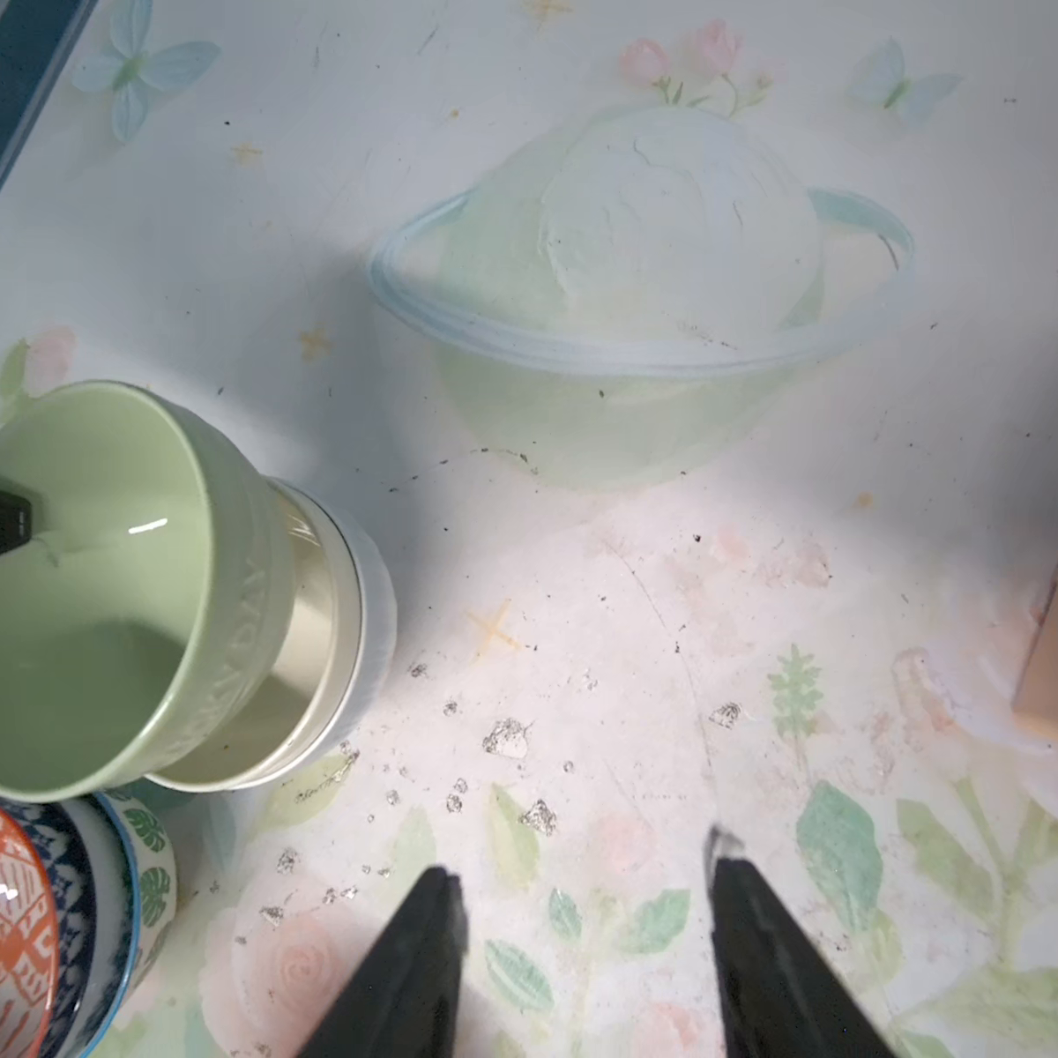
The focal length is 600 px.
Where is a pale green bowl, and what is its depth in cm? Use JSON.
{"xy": [107, 641], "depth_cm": 21.4}
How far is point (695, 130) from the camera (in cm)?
30.9
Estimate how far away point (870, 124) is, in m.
0.290
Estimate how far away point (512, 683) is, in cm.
28.4
